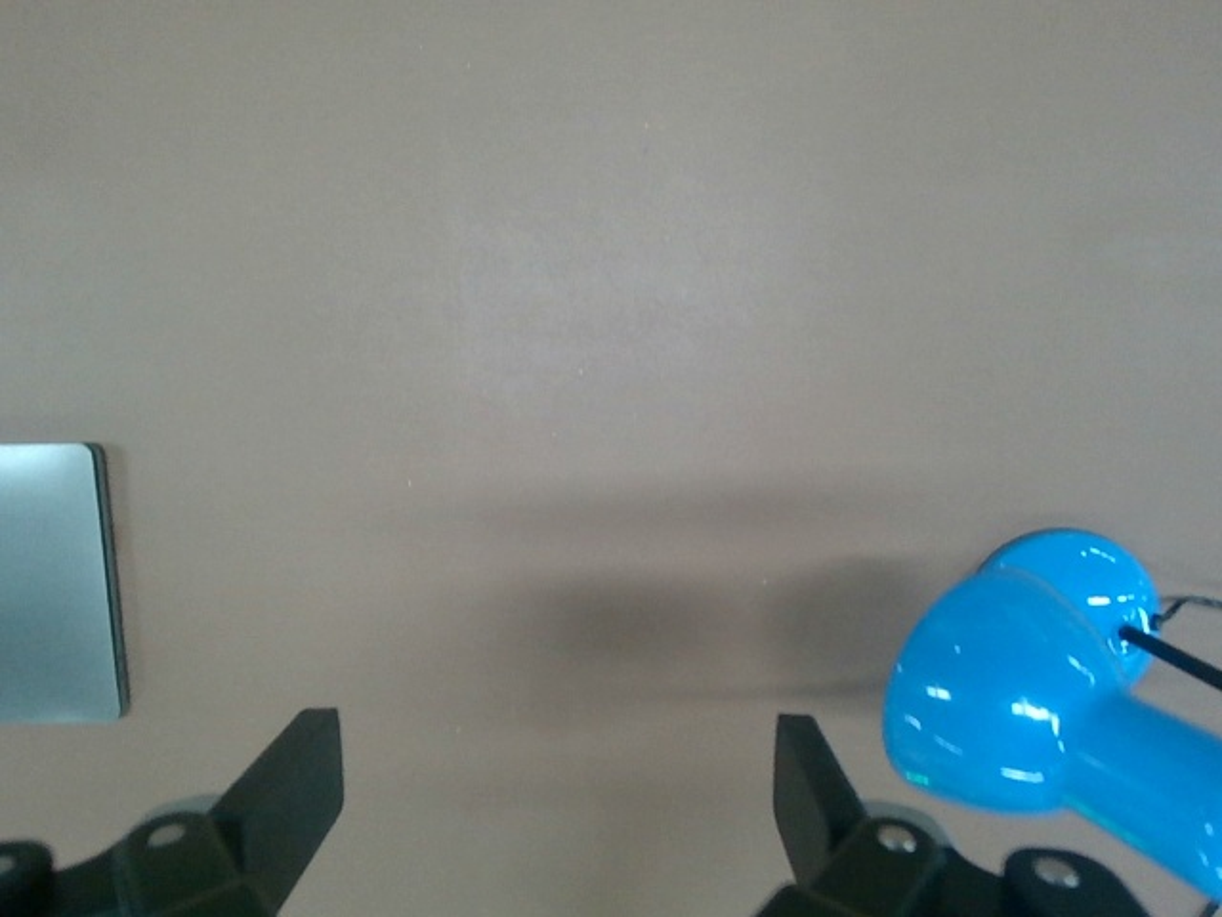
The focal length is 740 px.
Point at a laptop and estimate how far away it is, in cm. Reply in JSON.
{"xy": [54, 581], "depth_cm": 54.3}
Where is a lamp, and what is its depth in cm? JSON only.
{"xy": [1041, 700], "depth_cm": 29.6}
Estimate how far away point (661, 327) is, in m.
0.520
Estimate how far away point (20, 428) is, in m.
0.539
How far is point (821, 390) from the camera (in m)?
0.523
